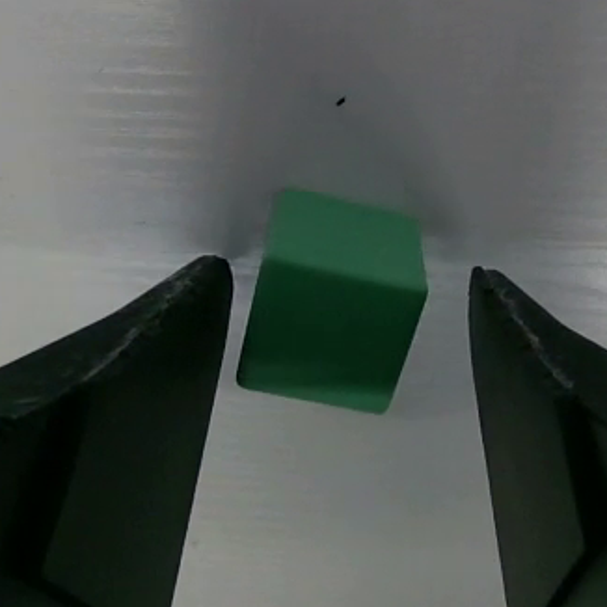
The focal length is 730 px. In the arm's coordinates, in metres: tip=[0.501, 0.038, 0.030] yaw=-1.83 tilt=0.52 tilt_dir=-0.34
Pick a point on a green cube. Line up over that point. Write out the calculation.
Green cube: at (332, 324)
Where the gripper would land: (344, 280)
Error right in the picture ≈ -0.001 m
Error up in the picture ≈ 0.002 m
Picture right, in the arm's axes = (cos(yaw), sin(yaw)) = (cos(-1.83), sin(-1.83)) = (-0.256, -0.967)
Picture up, in the arm's axes = (-sin(yaw), cos(yaw)) = (0.967, -0.256)
Move = error right × picture right + error up × picture up = -0.001 × (-0.256, -0.967) + 0.002 × (0.967, -0.256) = (0.002, 0.000) m
Target = tip + move = (0.501, 0.038) + (0.002, 0.000) = (0.503, 0.038) m
Distance to move = √(0.002² + 0.000²) = 0.002 m
Already lined up (within 0.02 m)? 0.002 < 0.02, so yes
